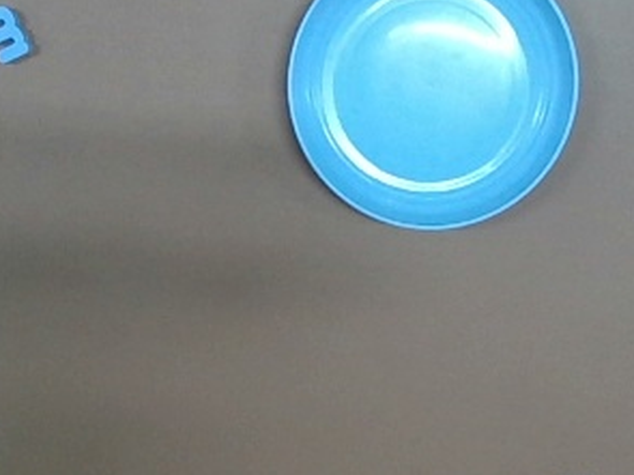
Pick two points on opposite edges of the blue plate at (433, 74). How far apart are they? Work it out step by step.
True size ~ 19.6 cm
Opposite edges: (289, 83), (577, 83)
Size in pixels = 577 - 289 = 288 px
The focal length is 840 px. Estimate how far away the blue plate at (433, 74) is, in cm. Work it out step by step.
Depth = focal length * true size / size in pixels = 840 * 19.6 / 288 = 57.2 cm
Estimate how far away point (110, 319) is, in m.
0.615
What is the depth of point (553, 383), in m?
0.625
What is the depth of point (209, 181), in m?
0.598
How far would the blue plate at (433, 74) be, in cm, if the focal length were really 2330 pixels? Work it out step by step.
Depth = focal length * true size / size in pixels = 2330 * 19.6 / 288 = 158.6 cm
